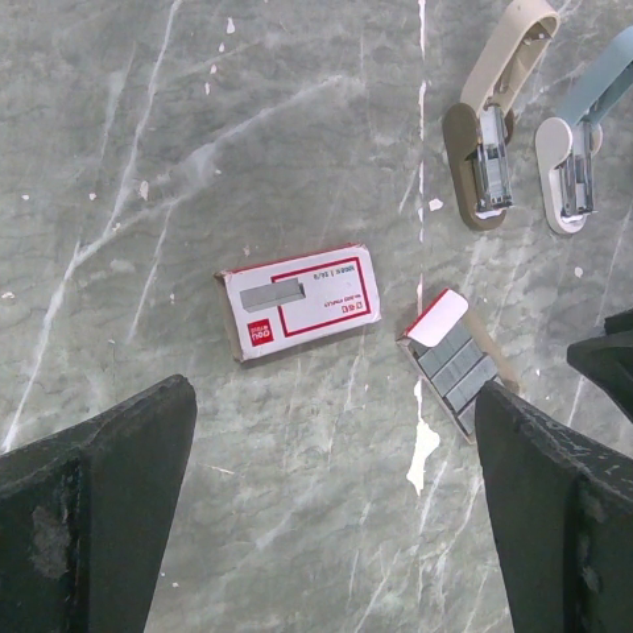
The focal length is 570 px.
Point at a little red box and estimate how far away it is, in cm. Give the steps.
Pixel: (305, 297)
Endpoints: (227, 317), (375, 284)
Size in the image = sqrt((375 - 227)^2 + (317 - 284)^2) = 152 px
Physical size: about 7.0 cm
Depth = focal length * physical size / size in the image = 570 * 7.0 / 152 = 26.2 cm
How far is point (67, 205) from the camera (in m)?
0.220
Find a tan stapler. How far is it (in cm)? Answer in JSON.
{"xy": [479, 118], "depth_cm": 28.2}
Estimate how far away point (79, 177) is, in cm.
22.1
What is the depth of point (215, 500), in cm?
25.0
